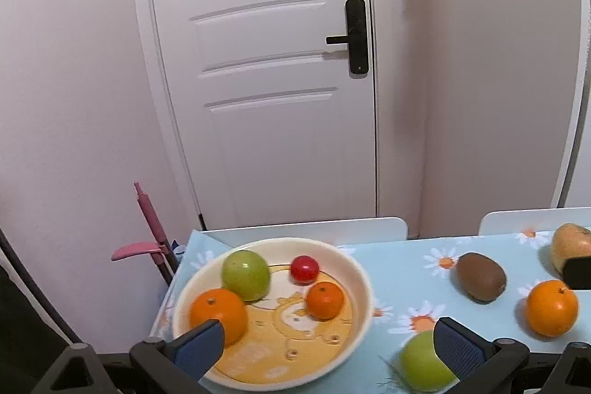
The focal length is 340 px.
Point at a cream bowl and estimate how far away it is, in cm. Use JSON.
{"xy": [359, 286], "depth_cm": 33.9}
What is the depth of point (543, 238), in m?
0.414
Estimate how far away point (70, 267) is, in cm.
65.2
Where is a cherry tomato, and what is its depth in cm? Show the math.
Position in the image: (305, 269)
Edge pixels: (289, 270), (319, 270)
Size in pixels = 319 - 289 = 30 px
Physical size ≈ 3.3 cm
Depth = focal length · physical size / size in pixels = 340 · 3.3 / 30 = 37.4 cm
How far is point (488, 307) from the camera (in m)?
0.334
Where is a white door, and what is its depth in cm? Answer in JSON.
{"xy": [265, 67], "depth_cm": 105.4}
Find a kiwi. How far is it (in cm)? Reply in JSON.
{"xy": [480, 276], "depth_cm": 33.2}
